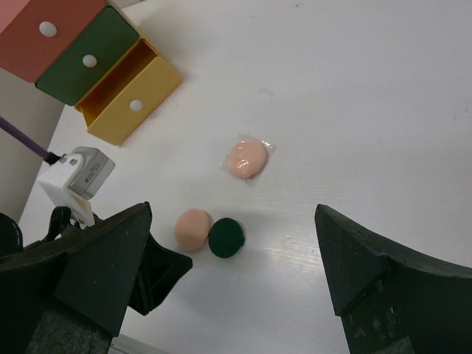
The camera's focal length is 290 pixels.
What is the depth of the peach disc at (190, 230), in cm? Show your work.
Physical size ≈ 6.0 cm
Opposite edges: (183, 249), (200, 209)
Apparent size = √((200 − 183)² + (249 − 209)²) = 43 px
Depth = focal length × physical size ÷ apparent size = 290 × 6.0 ÷ 43 = 40.5 cm
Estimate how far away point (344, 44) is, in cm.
41.5
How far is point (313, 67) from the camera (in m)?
0.424
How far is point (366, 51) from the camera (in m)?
0.394
